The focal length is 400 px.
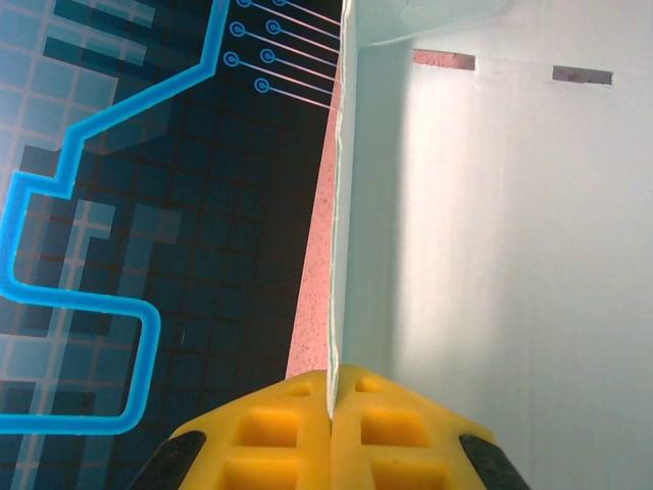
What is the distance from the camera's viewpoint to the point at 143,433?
0.40 meters

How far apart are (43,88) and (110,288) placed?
0.20 metres

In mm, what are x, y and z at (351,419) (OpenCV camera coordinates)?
(4, 30, 68)

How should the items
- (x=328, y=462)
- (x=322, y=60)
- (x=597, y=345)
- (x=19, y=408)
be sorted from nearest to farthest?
1. (x=328, y=462)
2. (x=597, y=345)
3. (x=19, y=408)
4. (x=322, y=60)

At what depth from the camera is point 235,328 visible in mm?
432

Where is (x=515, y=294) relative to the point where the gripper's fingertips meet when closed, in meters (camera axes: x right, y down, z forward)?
(0.054, -0.020, 0.022)

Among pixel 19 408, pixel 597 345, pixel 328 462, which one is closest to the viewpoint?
pixel 328 462

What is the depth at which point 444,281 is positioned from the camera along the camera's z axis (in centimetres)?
11.6

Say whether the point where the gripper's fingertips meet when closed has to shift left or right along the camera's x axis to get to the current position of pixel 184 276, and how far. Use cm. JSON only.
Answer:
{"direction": "left", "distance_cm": 15.1}

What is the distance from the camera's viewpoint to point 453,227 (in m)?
0.12

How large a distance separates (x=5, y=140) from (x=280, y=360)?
0.35 metres

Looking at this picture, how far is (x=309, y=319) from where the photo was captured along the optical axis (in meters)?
0.41

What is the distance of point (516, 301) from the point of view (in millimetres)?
115

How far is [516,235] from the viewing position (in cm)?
11.9

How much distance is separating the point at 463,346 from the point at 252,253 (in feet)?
1.16

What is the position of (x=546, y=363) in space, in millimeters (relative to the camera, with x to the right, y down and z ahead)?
(63, 34, 112)

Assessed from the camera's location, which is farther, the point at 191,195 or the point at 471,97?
the point at 191,195

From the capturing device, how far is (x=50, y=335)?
0.37 meters

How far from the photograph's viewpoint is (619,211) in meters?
0.12

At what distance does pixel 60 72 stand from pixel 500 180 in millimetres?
434

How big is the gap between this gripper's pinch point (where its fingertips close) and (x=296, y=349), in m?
0.35

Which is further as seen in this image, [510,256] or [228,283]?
[228,283]

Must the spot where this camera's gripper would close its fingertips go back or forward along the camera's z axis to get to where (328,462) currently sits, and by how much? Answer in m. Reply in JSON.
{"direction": "back", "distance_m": 0.035}

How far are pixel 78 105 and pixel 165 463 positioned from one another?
43.4 cm

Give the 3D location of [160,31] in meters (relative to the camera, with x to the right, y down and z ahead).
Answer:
(-0.177, -0.227, 0.419)

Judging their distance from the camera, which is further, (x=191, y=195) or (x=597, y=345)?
(x=191, y=195)
